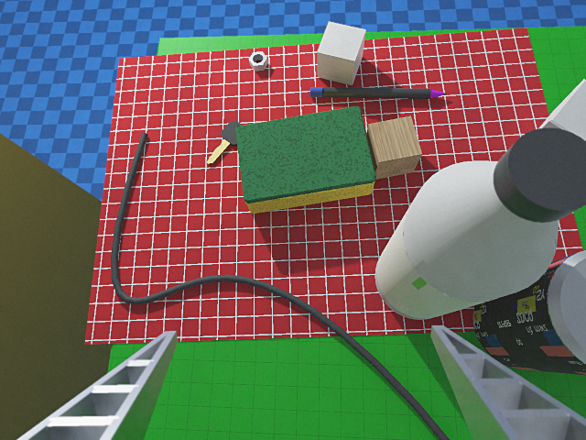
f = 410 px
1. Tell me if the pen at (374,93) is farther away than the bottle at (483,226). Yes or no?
Yes.
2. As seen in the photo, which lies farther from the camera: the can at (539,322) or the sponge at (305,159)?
The sponge.
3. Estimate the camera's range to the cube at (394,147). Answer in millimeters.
337 mm.
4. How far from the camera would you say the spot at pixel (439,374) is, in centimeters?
32 cm.
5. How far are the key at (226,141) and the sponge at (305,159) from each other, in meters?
0.09 m.
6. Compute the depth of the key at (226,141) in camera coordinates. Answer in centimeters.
39 cm.
